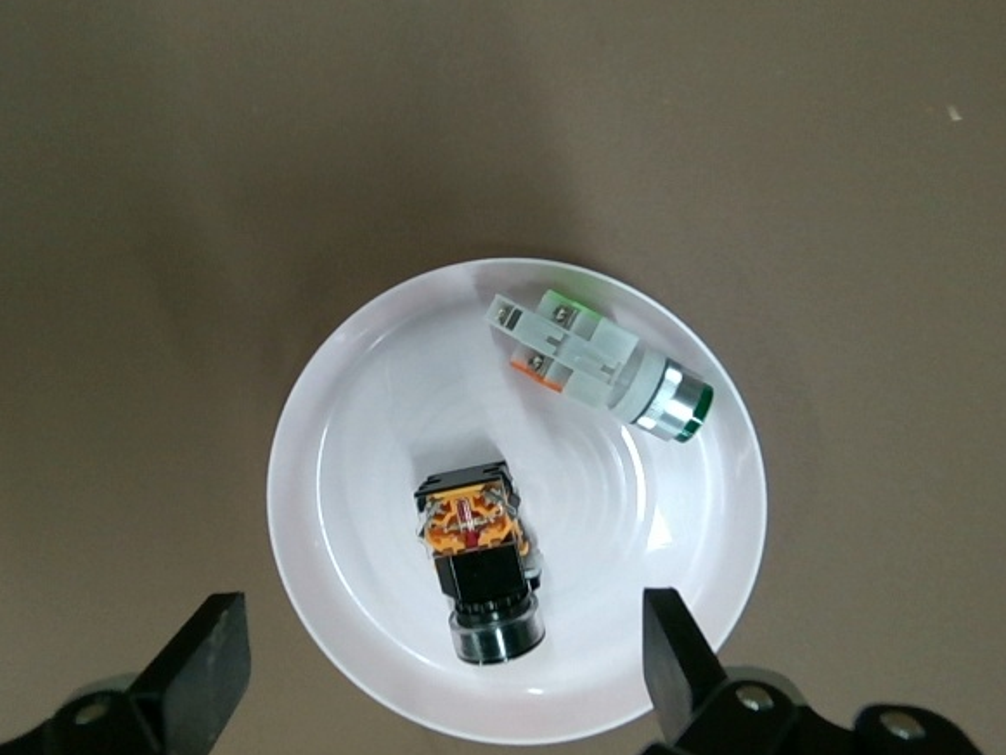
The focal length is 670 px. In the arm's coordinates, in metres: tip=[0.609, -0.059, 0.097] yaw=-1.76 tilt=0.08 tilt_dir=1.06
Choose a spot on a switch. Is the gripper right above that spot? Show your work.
Switch: pixel (480, 560)
Going straight down, the gripper lands at: (473, 507)
Offset right in the picture: about 0.004 m
Offset up in the picture: about -0.019 m
Picture right, in the arm's axes = (cos(yaw), sin(yaw)) = (cos(-1.76), sin(-1.76)) = (-0.188, -0.982)
Picture up, in the arm's axes = (-sin(yaw), cos(yaw)) = (0.982, -0.188)
Move = offset right * picture right + offset up * picture up = 0.004 * (-0.188, -0.982) + (-0.019) * (0.982, -0.188) = (-0.019, 0.000) m
Target = tip + move = (0.609, -0.059) + (-0.019, 0.000) = (0.590, -0.059) m
Distance to move = sqrt((-0.019)^2 + 0.000^2) = 0.019 m
Lined up (within 0.02 m)? 0.019 < 0.02, so yes
